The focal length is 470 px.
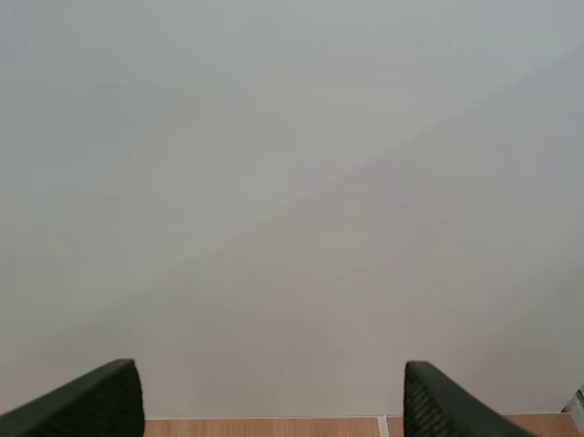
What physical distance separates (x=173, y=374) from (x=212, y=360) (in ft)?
0.169

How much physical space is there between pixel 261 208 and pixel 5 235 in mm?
213

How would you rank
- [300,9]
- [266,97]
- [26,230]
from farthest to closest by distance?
1. [26,230]
2. [266,97]
3. [300,9]

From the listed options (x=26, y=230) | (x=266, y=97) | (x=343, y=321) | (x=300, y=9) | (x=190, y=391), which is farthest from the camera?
(x=190, y=391)

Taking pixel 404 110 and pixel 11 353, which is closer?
pixel 404 110

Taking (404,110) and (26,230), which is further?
(26,230)

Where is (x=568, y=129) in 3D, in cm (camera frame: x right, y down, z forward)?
(21.3, -6.9, 35.2)

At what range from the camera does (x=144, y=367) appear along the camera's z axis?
522 millimetres

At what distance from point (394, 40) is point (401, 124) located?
61 millimetres

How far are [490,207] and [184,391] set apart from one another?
399mm

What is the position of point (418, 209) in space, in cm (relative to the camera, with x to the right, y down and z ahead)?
(10.8, -0.7, 39.6)

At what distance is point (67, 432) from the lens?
0.085 m

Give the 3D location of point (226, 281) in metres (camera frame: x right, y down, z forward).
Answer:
(-0.061, 0.060, 0.443)

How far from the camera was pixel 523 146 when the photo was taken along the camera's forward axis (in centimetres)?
36.1

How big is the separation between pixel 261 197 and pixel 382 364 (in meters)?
0.268

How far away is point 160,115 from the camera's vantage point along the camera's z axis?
342 mm

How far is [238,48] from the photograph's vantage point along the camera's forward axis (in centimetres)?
31.5

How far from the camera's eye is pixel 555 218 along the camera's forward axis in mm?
404

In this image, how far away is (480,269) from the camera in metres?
0.440

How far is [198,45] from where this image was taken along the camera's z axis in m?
0.314

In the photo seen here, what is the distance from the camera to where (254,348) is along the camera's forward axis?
506mm

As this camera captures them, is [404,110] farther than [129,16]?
Yes

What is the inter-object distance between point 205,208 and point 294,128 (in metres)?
0.101
